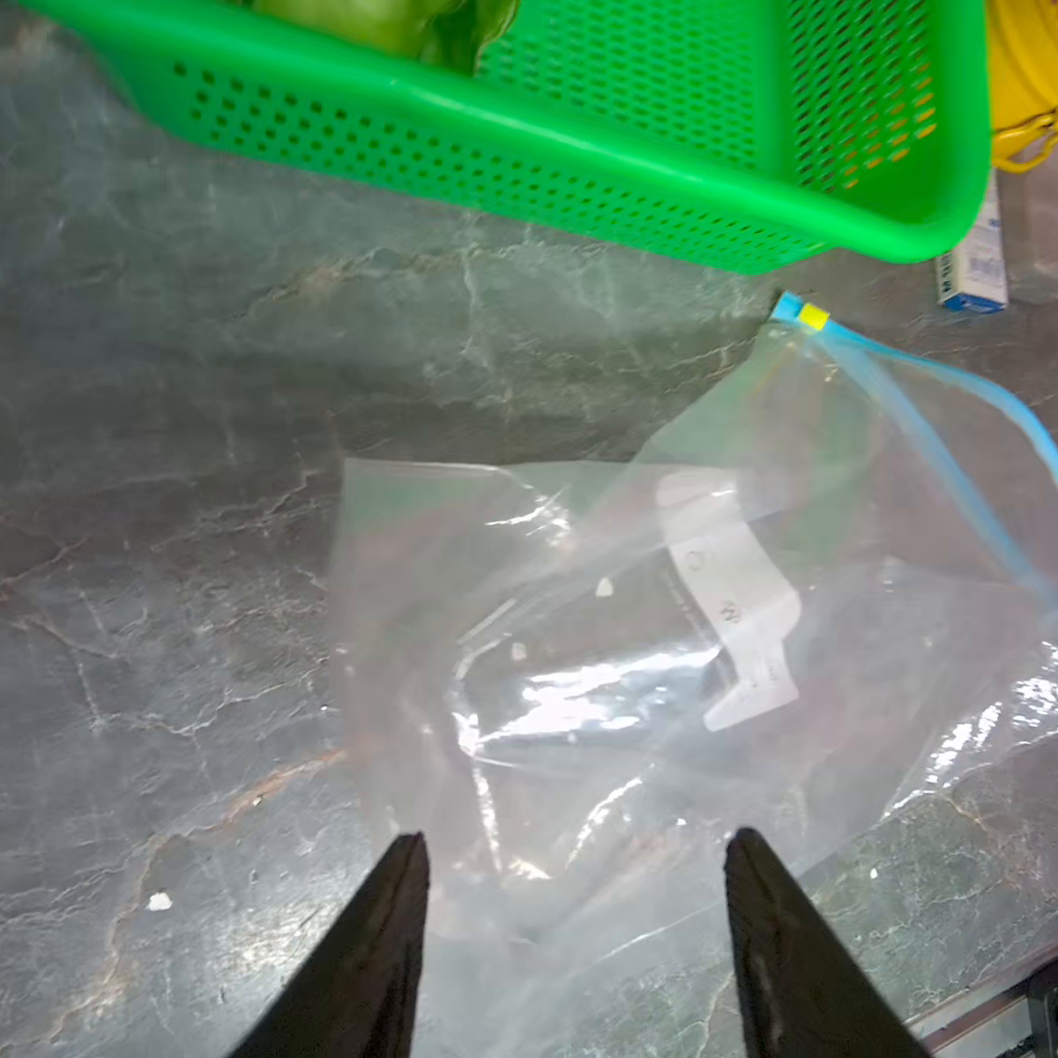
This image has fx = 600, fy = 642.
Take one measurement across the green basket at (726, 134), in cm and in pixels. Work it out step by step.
Actual span ≈ 32.4 cm
Edge pixels: (182, 137), (989, 137)
Span in the image = 989 - 182 = 807 px
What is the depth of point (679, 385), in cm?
30.1
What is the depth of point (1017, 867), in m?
0.370
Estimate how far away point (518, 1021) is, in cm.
24.1
